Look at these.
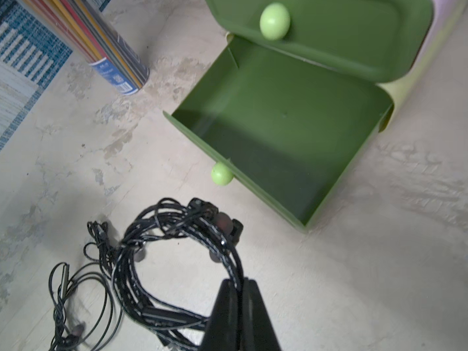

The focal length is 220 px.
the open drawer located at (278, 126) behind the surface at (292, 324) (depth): 7.0 cm.
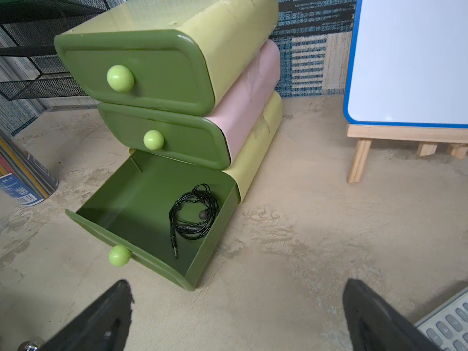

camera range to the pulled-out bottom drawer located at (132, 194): 38.7 cm.
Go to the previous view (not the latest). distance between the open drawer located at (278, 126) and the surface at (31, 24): 65.3 cm.
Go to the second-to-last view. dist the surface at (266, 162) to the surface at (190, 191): 10.5 cm.
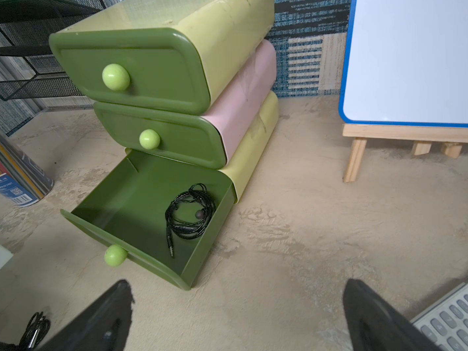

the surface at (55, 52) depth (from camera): 24.7 cm.
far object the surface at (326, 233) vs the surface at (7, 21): The surface at (7, 21).
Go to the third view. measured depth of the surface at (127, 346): 24.6 cm.
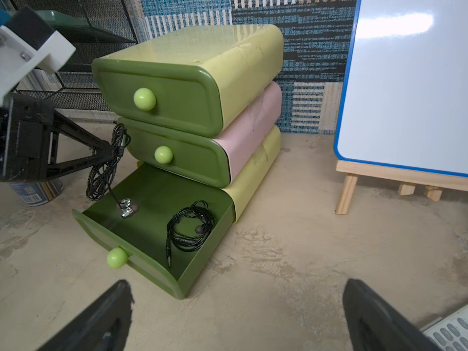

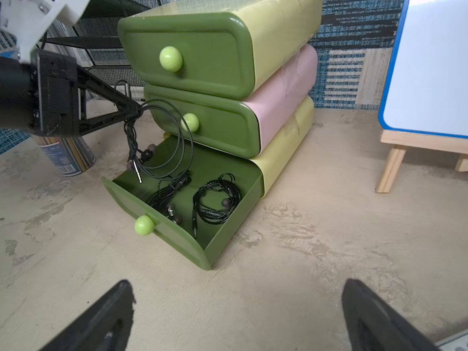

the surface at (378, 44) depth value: 43.1 cm.
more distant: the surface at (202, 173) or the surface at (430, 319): The surface at (202, 173).
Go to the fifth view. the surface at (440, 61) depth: 23.4 cm.
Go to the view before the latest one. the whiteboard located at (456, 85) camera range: 25.0 cm.
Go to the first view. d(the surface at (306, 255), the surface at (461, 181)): 15.1 cm.
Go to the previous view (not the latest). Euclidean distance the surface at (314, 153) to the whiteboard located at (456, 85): 25.2 cm.
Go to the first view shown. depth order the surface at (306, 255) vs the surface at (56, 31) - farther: The surface at (56, 31).
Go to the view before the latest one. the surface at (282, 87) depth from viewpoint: 53.4 cm.
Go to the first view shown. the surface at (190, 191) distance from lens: 29.1 cm.
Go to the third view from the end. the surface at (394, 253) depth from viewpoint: 25.6 cm.
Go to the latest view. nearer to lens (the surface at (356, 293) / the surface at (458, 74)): The surface at (356, 293).
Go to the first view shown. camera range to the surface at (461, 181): 19.4 cm.
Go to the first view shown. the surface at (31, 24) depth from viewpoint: 52.5 cm.
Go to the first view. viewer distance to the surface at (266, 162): 26.4 cm.
